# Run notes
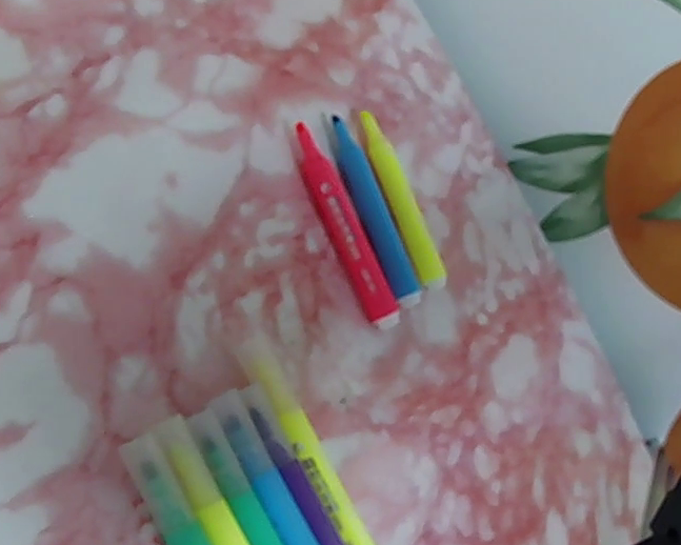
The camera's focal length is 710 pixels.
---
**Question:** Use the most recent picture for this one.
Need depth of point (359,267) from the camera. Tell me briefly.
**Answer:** Approximately 38.3 cm.

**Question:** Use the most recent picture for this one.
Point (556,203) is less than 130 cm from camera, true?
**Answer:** Yep

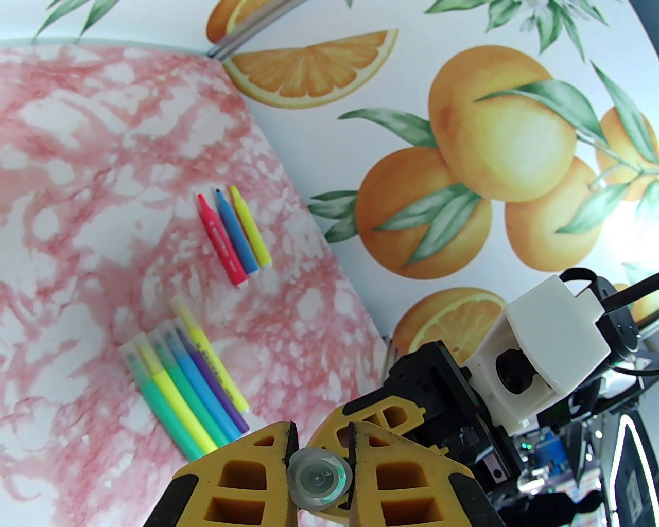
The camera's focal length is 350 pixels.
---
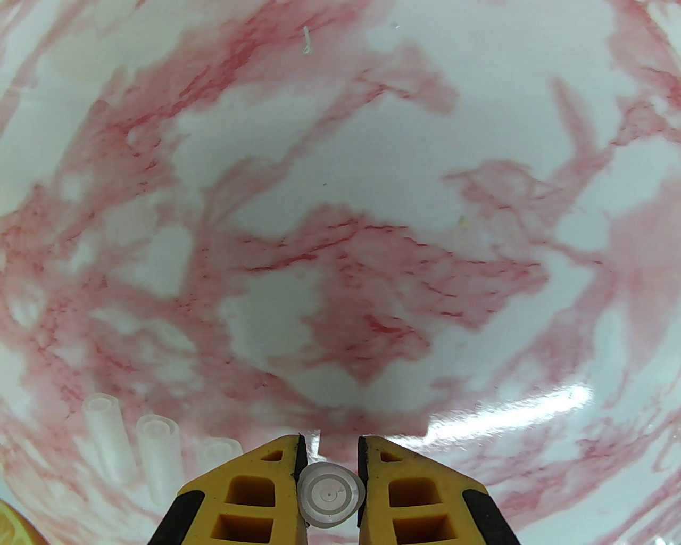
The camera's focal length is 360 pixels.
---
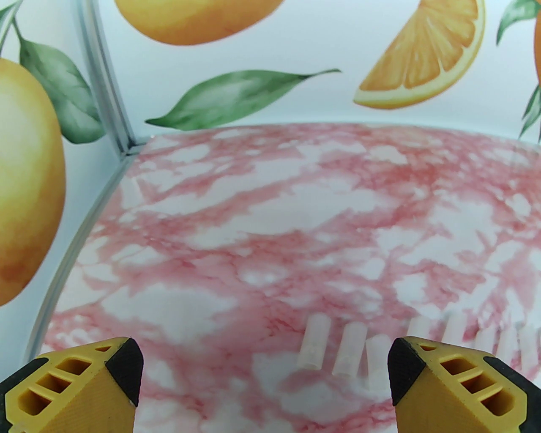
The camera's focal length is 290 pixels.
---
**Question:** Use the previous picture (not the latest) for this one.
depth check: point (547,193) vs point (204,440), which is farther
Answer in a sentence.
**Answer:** The farther one is point (204,440).

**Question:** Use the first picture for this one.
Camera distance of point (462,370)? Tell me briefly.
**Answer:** About 44.0 cm.

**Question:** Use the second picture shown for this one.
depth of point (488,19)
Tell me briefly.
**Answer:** About 45.0 cm from the camera.

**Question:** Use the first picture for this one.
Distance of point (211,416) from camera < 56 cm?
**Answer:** Yep

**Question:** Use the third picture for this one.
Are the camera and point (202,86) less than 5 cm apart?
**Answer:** Nope

